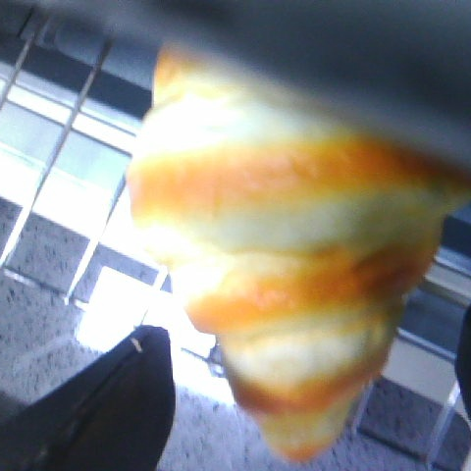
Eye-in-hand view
What side-to-side motion aligns the claw with the bread?
Answer: Left: 0.5 centimetres.
The bread - up or down from the gripper's centerline in the wrist image?
(a) up
(b) down
Answer: (a)
